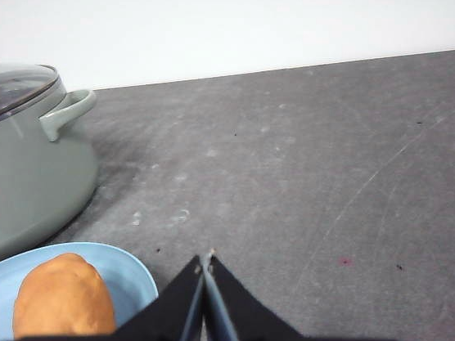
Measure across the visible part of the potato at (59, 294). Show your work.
Real size ≈ 5.7 cm
Edges: (16, 297), (108, 292)
Size in the image = sqrt((108 - 16)^2 + (297 - 292)^2) = 92 px
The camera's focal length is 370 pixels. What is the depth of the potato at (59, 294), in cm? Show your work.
Distance = focal length * real size / size in the image = 370 * 5.7 / 92 = 22.9 cm
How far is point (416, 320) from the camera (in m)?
0.232
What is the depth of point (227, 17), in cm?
68.4
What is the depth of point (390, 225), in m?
0.305
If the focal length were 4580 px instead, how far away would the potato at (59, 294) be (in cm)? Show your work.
Distance = focal length * real size / size in the image = 4580 * 5.7 / 92 = 283.8 cm
